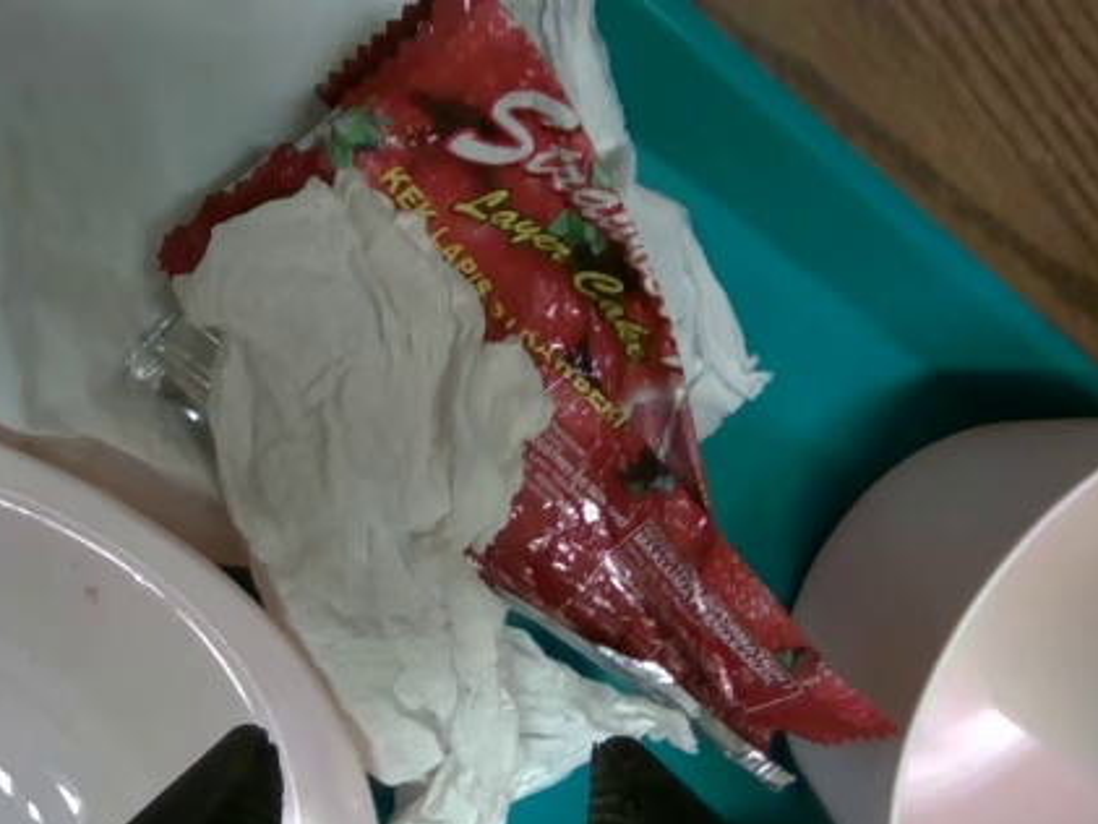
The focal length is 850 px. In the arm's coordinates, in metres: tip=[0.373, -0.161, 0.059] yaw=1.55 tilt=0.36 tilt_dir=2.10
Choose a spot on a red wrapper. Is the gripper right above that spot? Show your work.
Red wrapper: pixel (449, 126)
Spot straight below the gripper: (358, 629)
Gap right in the picture ≈ 0.015 m
Gap up in the picture ≈ 0.073 m
Picture right, in the arm's axes = (cos(yaw), sin(yaw)) = (cos(1.55), sin(1.55)) = (0.021, 1.000)
Picture up, in the arm's axes = (-sin(yaw), cos(yaw)) = (-1.000, 0.021)
Move = gap right × picture right + gap up × picture up = 0.015 × (0.021, 1.000) + 0.073 × (-1.000, 0.021) = (-0.073, 0.017) m
Target = tip + move = (0.373, -0.161) + (-0.073, 0.017) = (0.300, -0.144) m
Distance to move = √((-0.073)² + 0.017²) = 0.075 m
Lined up (within 0.02 m)? 0.075 ≥ 0.02, so no
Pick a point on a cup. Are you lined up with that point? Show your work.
Cup: pixel (1036, 807)
Spot straight below the gripper: (358, 629)
Gap right in the picture ≈ 0.166 m
Gap up in the picture ≈ -0.073 m
Picture right, in the arm's axes = (cos(yaw), sin(yaw)) = (cos(1.55), sin(1.55)) = (0.021, 1.000)
Picture up, in the arm's axes = (-sin(yaw), cos(yaw)) = (-1.000, 0.021)
Move = gap right × picture right + gap up × picture up = 0.166 × (0.021, 1.000) + (-0.073) × (-1.000, 0.021) = (0.076, 0.164) m
Target = tip + move = (0.373, -0.161) + (0.076, 0.164) = (0.449, 0.003) m
Distance to move = √(0.076² + 0.164²) = 0.181 m
Lined up (within 0.02 m)? 0.181 ≥ 0.02, so no
